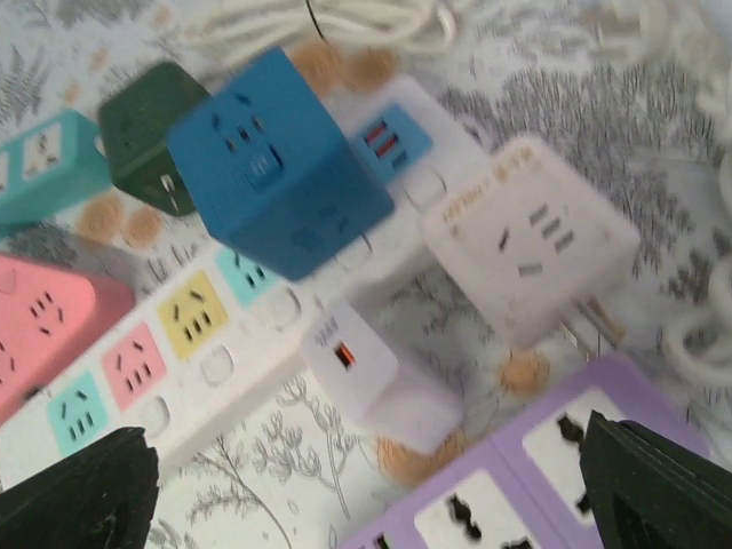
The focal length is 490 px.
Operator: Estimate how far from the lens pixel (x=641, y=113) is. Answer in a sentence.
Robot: Seen from the camera, pixel (x=641, y=113) lies at a depth of 219 mm.
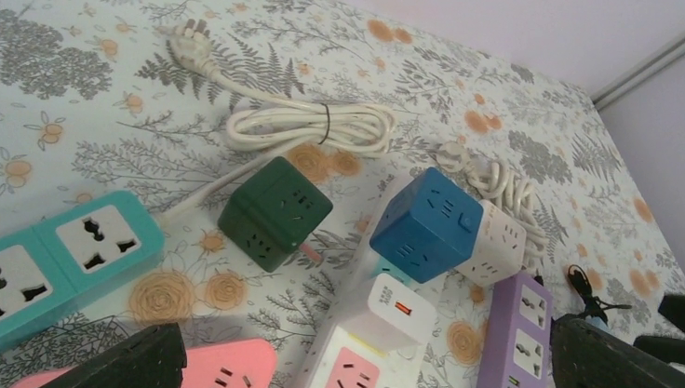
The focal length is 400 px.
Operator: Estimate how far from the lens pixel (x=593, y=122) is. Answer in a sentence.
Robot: Seen from the camera, pixel (x=593, y=122) lies at a depth of 734 mm.
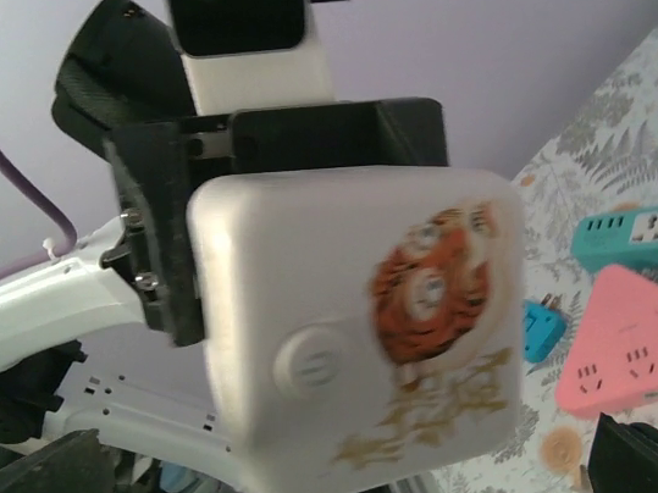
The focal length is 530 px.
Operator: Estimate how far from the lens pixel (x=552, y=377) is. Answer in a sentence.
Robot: Seen from the camera, pixel (x=552, y=377) lies at a depth of 485 mm.
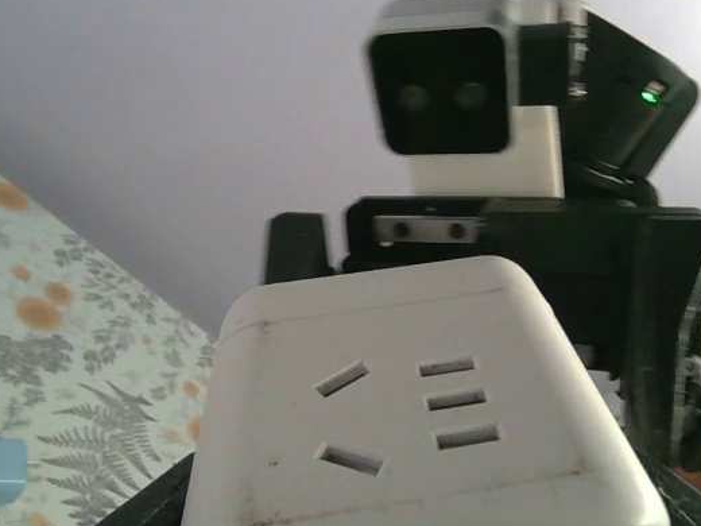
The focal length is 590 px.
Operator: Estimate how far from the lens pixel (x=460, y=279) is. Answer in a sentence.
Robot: Seen from the camera, pixel (x=460, y=279) lies at a depth of 97 mm.
